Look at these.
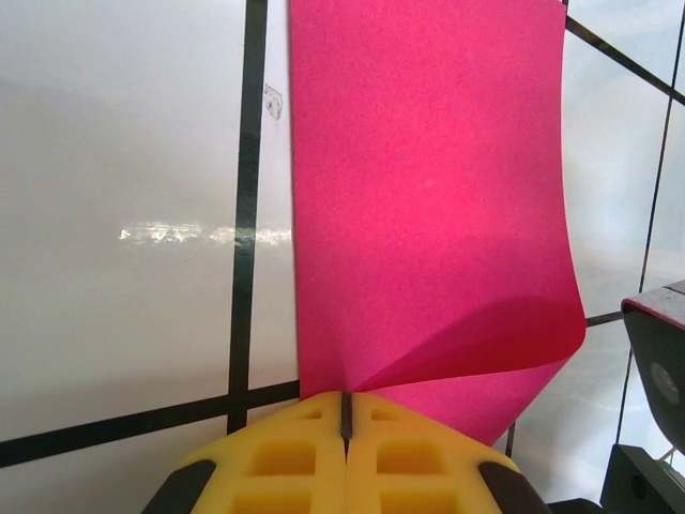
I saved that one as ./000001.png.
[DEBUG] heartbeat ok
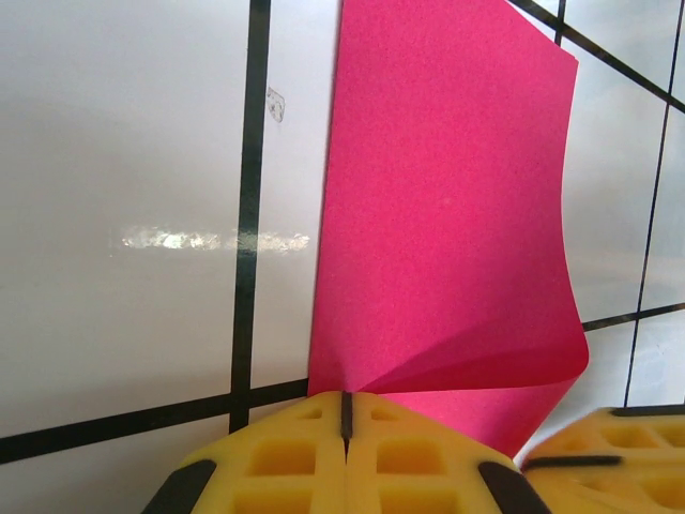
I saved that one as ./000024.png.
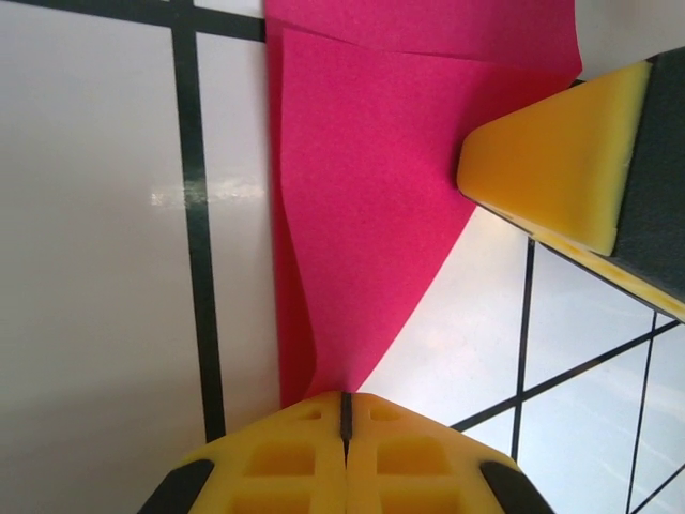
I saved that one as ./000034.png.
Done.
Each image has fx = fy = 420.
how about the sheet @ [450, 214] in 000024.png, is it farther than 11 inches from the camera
no
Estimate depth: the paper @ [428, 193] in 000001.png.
The estimated depth of the paper @ [428, 193] in 000001.png from the camera is 4.0 inches.
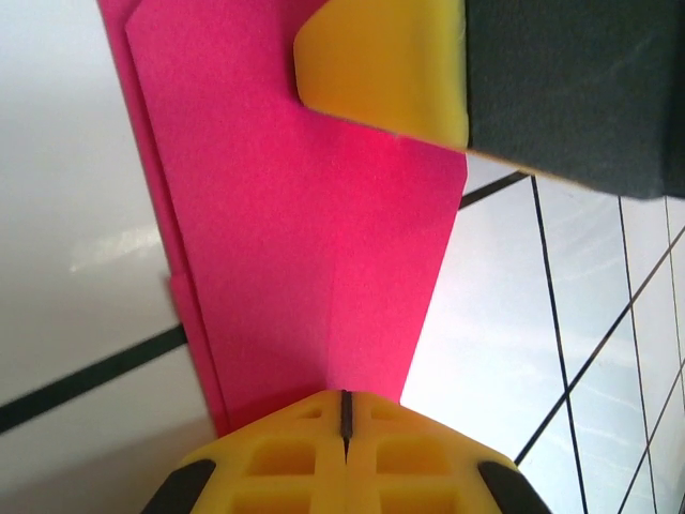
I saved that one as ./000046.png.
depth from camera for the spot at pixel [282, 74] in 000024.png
Seen from the camera, the spot at pixel [282, 74] in 000024.png lies at a depth of 3.1 inches.
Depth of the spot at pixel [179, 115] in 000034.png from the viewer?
The distance from the camera to the spot at pixel [179, 115] in 000034.png is 2.8 inches.
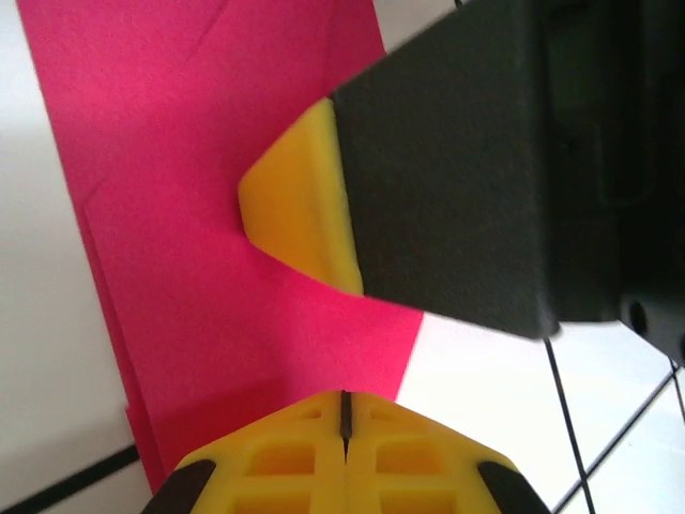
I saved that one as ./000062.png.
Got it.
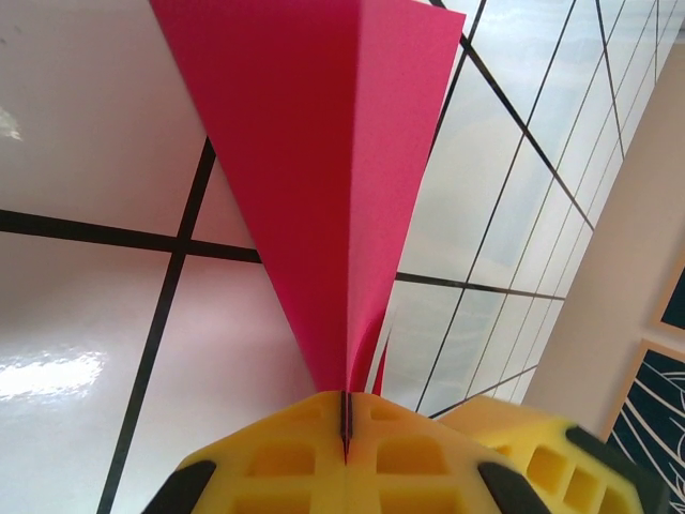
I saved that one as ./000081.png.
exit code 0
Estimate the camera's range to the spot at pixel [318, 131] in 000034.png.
The spot at pixel [318, 131] in 000034.png has a depth from the camera of 3.3 inches.
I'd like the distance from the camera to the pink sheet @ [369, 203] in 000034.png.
The pink sheet @ [369, 203] in 000034.png appears at a camera distance of 3.7 inches.
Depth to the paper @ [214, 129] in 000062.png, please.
Relative to the camera, the paper @ [214, 129] in 000062.png sits at a depth of 4.1 inches.
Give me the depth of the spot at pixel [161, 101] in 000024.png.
The z-distance from the camera to the spot at pixel [161, 101] in 000024.png is 2.6 inches.
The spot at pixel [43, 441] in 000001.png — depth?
Along the camera's viewing axis, the spot at pixel [43, 441] in 000001.png is 2.4 inches out.
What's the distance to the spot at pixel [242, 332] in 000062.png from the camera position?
Measured from the camera, the spot at pixel [242, 332] in 000062.png is 4.1 inches away.
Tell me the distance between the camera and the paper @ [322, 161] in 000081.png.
From the lens, the paper @ [322, 161] in 000081.png is about 4.6 inches away.
